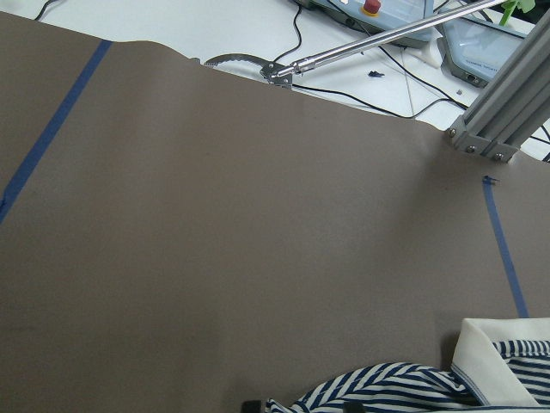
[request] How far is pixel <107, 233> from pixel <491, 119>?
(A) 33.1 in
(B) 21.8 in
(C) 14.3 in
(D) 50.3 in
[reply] C
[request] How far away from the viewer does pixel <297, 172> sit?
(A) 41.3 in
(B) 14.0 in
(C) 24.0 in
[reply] B
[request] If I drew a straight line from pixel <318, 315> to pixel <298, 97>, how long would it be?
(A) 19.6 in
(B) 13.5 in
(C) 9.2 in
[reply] C
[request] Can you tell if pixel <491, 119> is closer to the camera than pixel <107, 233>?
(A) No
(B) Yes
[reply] A
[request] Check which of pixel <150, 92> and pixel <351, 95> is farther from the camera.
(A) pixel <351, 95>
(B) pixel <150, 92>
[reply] A
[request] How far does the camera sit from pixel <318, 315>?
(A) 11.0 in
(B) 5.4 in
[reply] A
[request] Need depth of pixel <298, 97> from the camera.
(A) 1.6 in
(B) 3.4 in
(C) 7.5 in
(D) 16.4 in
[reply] D
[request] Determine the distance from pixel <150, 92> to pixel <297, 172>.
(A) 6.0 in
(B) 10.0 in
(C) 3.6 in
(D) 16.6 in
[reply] A
